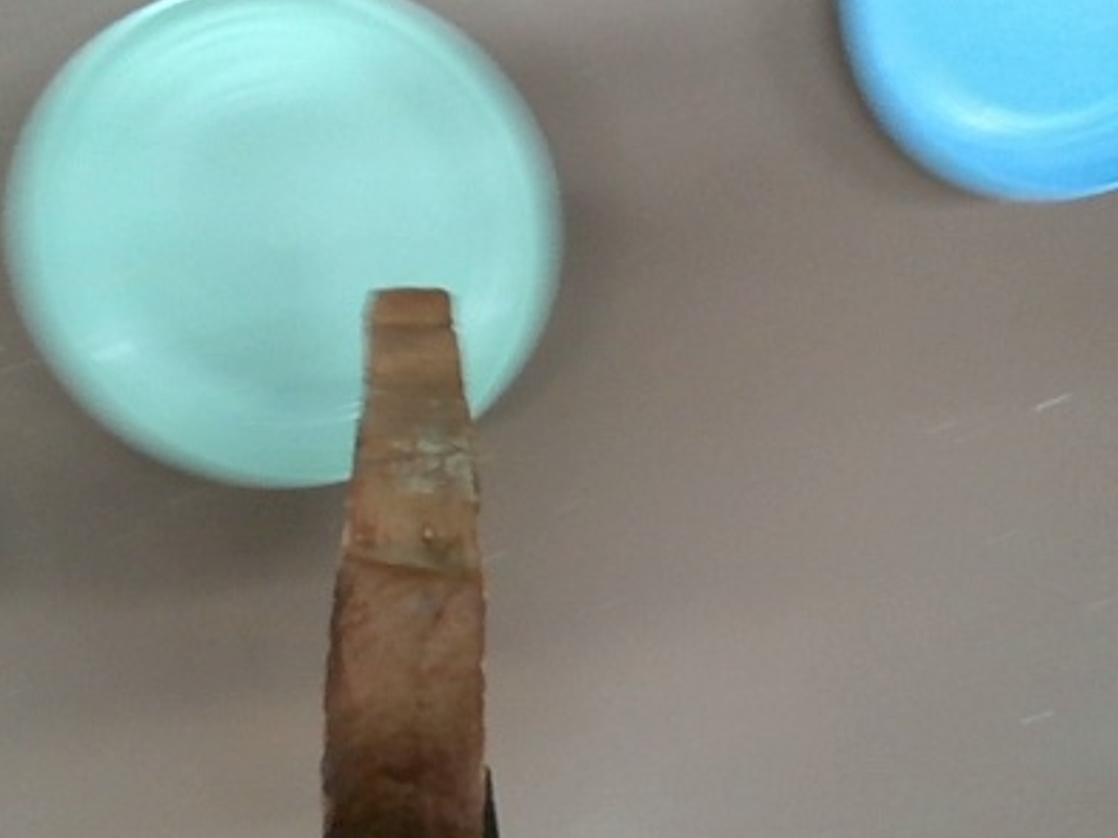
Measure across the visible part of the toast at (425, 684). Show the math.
Actual span: about 1.7 cm
Endpoints: (326, 684), (483, 684)
Span in the image = 483 - 326 = 157 px
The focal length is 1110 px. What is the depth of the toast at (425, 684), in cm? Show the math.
Distance from the camera = focal length * actual span / span in the image = 1110 * 1.7 / 157 = 12.0 cm
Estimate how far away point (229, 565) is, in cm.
50.5
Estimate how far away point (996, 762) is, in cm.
60.6
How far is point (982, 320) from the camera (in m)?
0.493
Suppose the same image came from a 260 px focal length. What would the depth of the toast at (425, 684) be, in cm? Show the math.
Distance from the camera = focal length * actual span / span in the image = 260 * 1.7 / 157 = 2.8 cm
